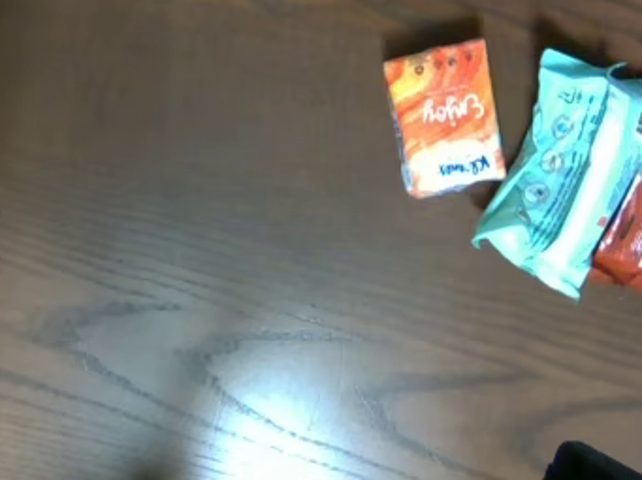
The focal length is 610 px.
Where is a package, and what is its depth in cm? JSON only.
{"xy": [601, 113], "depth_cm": 32.0}
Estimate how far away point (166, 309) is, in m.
0.386
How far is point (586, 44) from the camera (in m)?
0.335
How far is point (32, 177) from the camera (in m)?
0.378
